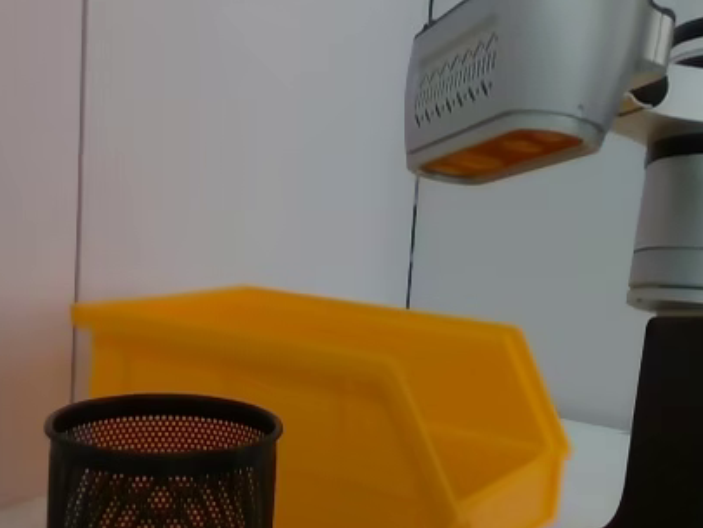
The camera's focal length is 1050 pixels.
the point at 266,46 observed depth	73.2 cm
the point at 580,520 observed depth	62.4 cm
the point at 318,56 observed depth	78.7 cm
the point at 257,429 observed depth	41.0 cm
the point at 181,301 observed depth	59.1 cm
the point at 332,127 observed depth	81.5 cm
